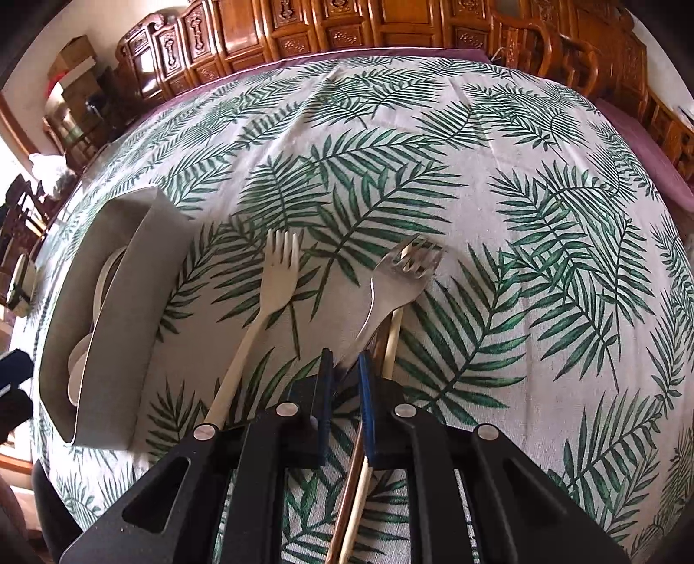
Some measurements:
From where the picture was taken, the leaf-print tablecloth at pixel (498, 182) is about 17cm away.
From the viewpoint of this photo, the metal fork at pixel (392, 278) is 13cm away.
The photo places the pale fork at pixel (269, 300) at a depth of 15cm.
In camera coordinates, the spot at (491, 201) has a depth of 16cm.
